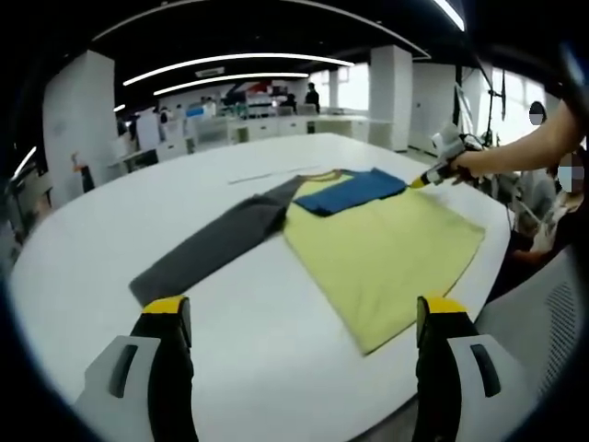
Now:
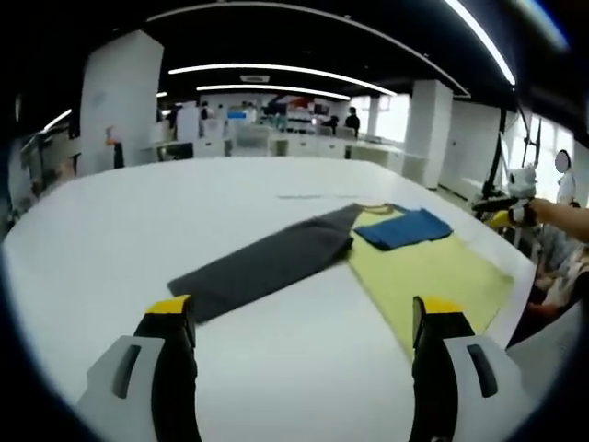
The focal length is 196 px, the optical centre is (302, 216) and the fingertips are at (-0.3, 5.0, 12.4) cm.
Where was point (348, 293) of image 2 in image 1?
[282, 265]
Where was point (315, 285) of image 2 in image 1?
[249, 260]
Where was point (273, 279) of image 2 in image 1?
[212, 261]
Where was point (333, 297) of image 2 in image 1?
[265, 269]
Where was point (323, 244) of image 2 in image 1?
[258, 219]
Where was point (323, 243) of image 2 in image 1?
[258, 219]
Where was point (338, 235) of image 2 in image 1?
[273, 208]
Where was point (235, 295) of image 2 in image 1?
[180, 281]
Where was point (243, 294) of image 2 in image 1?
[187, 280]
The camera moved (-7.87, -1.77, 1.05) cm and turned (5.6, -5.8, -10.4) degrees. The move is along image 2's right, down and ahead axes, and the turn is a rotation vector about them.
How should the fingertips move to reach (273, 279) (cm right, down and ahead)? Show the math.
Same point in image 1: (212, 261)
Lens distortion: too large to triangulate
Estimated depth ≈ 25.9 cm
Right of the camera ≈ -3.9 cm
Down from the camera ≈ 8.7 cm
Offset = (right, down, depth) - fingertips = (-3.9, 8.7, 25.9) - (-0.3, 5.0, 12.4) = (-3.6, 3.7, 13.5) cm
Would closing now pinch that exact spot? no
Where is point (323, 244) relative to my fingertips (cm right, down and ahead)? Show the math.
Same point in image 1: (258, 219)
Lens distortion: small
Corrected for the turn = (258, 219) rotated by (-5.6, 5.8, 10.4) degrees = (277, 232)
Shift in x = 277 - 323 = -46 px
Pixels from centre = 277 - 302 = -25 px
Depth = (focal length · move right - pixels from centre · move ahead) / shift = (196 · (-7.87) - (-25) · 1.05) / (-46) = (-1542.52 - (-26.25)) / (-46) = -1516.27 / (-46) = 33.0 cm
Right of the camera = (x - centre x) · depth / focal length = (323 - 302) · 33.0 / 196 = 3.5 cm
Down from the camera = (y - centre y) · depth / focal length = (244 - 216) · 33.0 / 196 = 4.7 cm
Offset = (right, down, depth) - fingertips = (3.5, 4.7, 33.0) - (-0.3, 5.0, 12.4) = (3.8, -0.3, 20.6) cm
Would closing now pinch that exact spot? no
